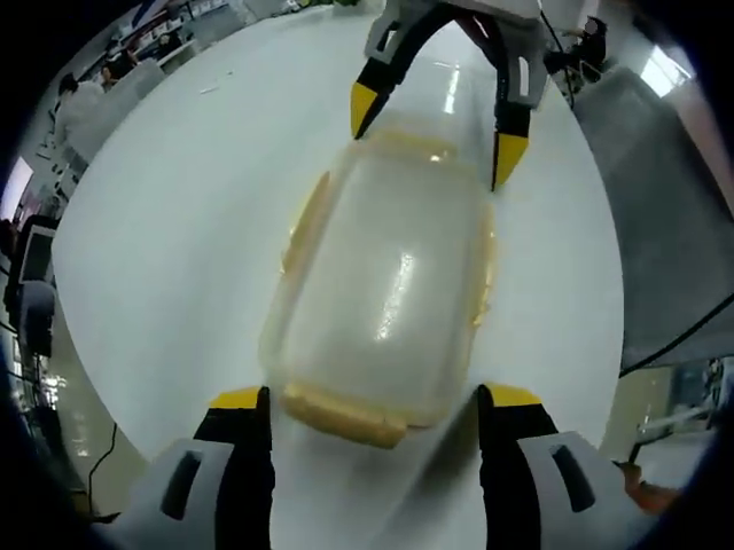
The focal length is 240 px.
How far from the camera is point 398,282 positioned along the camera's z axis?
0.454 feet

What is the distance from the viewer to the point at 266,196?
0.529 ft

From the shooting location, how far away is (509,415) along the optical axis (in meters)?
0.070

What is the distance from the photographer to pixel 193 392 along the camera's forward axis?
4.56 inches

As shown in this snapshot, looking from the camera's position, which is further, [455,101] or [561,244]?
[455,101]

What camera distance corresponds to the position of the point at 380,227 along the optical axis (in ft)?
0.493

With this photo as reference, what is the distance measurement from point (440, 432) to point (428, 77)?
0.354 meters

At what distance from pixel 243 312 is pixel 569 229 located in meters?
0.251

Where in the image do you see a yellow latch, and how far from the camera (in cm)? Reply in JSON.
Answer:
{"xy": [344, 415], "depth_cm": 10.3}

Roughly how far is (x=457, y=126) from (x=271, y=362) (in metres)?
0.240

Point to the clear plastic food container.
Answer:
[383,304]

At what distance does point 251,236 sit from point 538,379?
0.695 feet

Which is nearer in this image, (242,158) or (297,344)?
(297,344)

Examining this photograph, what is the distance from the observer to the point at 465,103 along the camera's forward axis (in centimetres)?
20.3

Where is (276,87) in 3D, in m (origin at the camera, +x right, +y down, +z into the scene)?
(-0.123, -0.238, 0.222)

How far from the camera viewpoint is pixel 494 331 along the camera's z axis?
129mm

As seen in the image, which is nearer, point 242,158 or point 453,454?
point 453,454

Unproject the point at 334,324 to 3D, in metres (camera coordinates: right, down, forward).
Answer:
(-0.022, 0.027, 0.131)

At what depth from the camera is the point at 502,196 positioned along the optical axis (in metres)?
0.160
